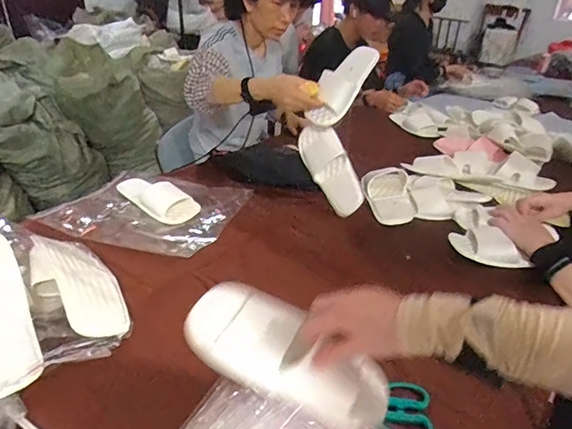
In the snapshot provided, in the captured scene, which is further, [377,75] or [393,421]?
[377,75]

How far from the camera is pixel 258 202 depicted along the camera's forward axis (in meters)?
1.089

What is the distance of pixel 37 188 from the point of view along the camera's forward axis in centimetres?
217.6

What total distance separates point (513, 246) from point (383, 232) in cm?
26.6

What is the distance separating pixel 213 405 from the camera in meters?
0.575

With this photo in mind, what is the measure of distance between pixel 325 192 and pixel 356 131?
0.726m

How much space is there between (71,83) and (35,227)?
144.7 centimetres

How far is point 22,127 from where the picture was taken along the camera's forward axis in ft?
6.696

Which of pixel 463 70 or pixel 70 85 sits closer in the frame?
pixel 70 85

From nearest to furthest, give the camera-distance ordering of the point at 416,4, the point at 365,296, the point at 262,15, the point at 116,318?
the point at 365,296
the point at 116,318
the point at 262,15
the point at 416,4

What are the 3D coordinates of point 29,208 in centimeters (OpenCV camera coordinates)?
(-113.6, -2.7, 207.9)

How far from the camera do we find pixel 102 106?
86.87 inches

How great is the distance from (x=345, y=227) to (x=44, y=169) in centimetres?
171.2

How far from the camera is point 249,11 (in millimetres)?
1358

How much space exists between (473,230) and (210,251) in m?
0.564

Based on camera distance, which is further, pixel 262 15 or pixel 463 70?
pixel 463 70

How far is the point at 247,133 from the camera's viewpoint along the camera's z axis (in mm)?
1487

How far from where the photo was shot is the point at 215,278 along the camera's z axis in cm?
83.8

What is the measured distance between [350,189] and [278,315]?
1.745 feet

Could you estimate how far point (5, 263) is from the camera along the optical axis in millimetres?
712

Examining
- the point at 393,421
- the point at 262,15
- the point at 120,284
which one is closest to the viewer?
the point at 393,421

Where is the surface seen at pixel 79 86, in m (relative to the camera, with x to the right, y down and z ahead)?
(-0.941, -0.584, 2.124)

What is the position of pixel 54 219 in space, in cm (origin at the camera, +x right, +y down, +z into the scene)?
(-46.7, 1.0, 94.5)
